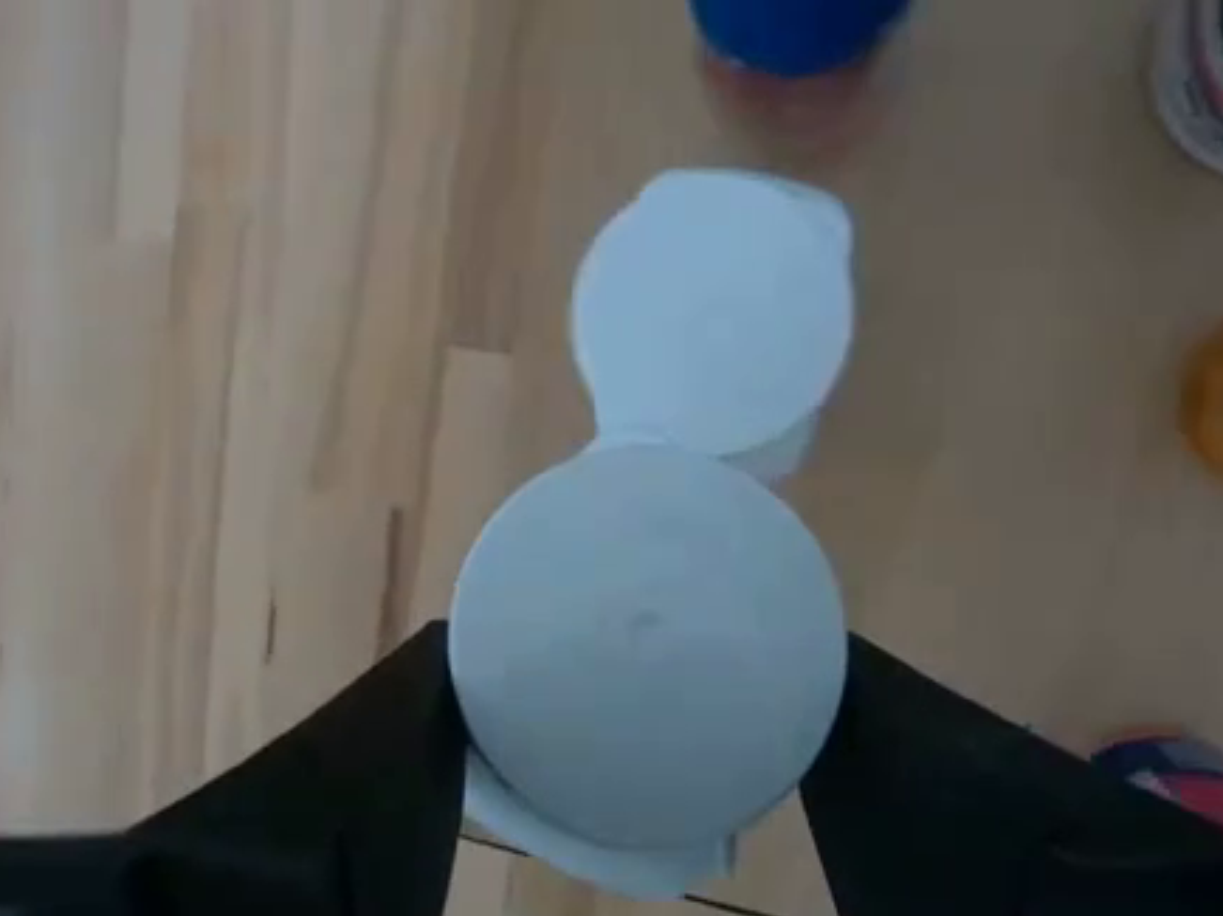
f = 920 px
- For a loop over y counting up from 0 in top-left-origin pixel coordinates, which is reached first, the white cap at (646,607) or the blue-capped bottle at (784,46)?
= the blue-capped bottle
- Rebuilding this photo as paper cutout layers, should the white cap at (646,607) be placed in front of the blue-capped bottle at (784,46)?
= yes
